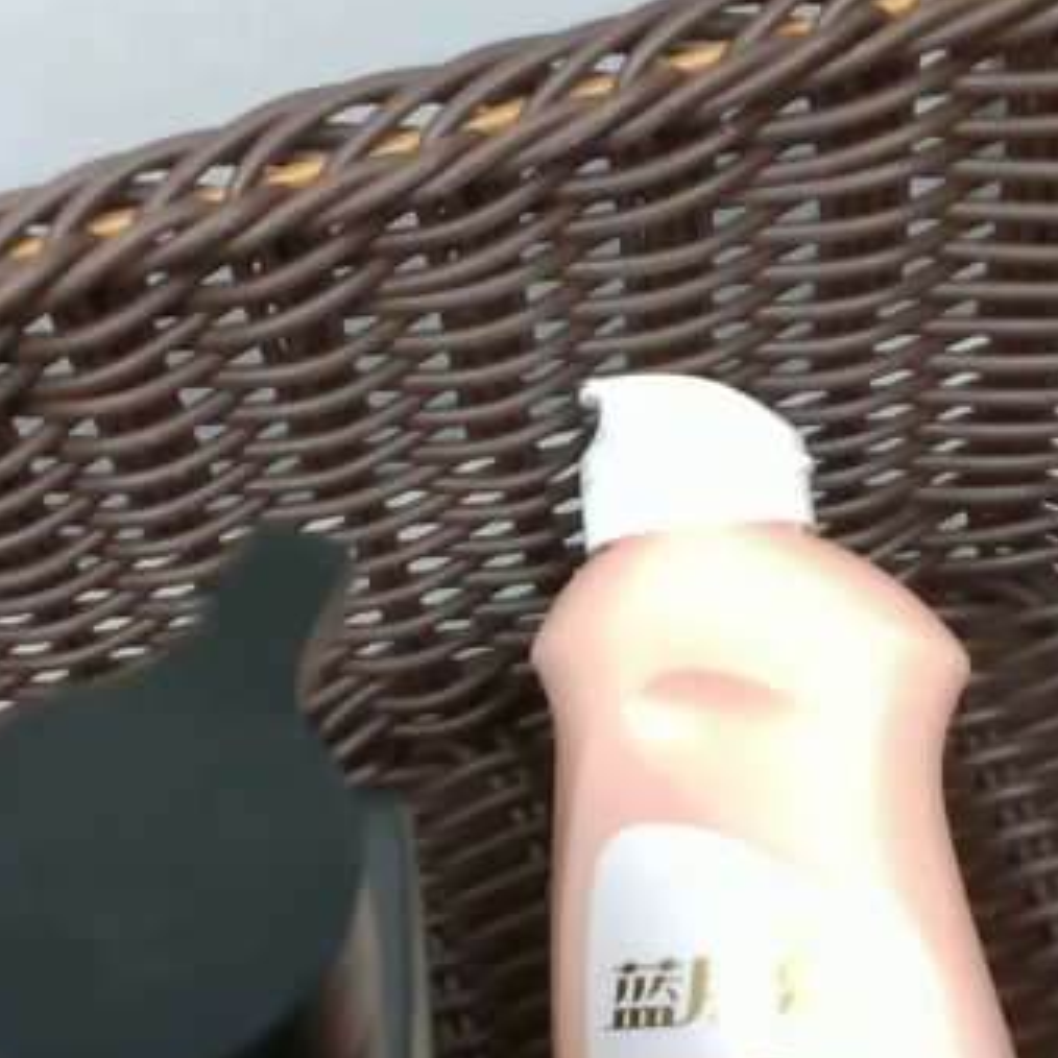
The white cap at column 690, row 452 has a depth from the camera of 23.2 centimeters.
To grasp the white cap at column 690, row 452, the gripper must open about 2.8 centimeters.
